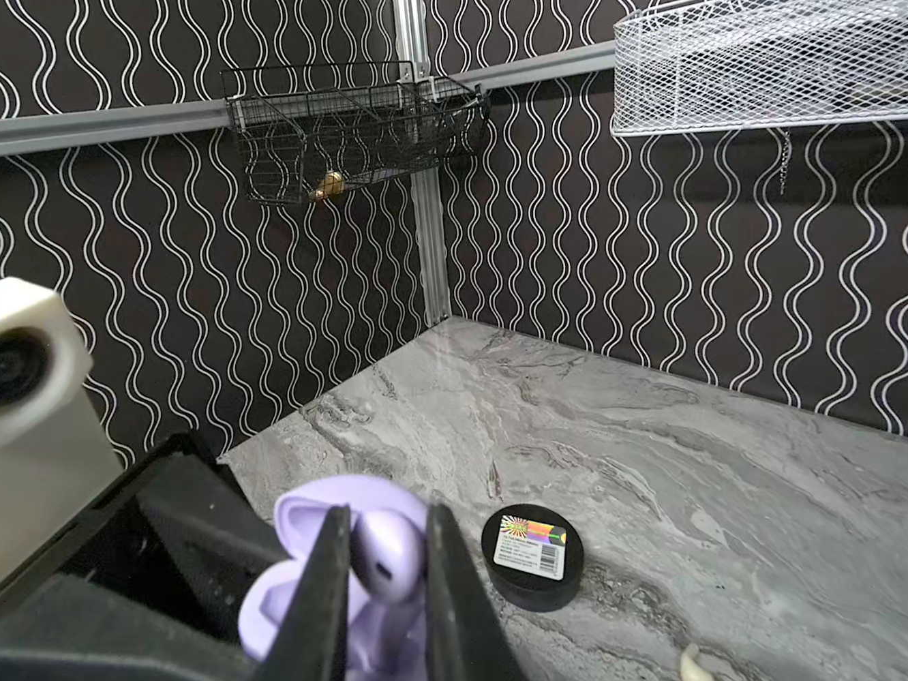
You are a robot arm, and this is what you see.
the lilac earbud located at (386,537) depth estimate (meters) = 0.086
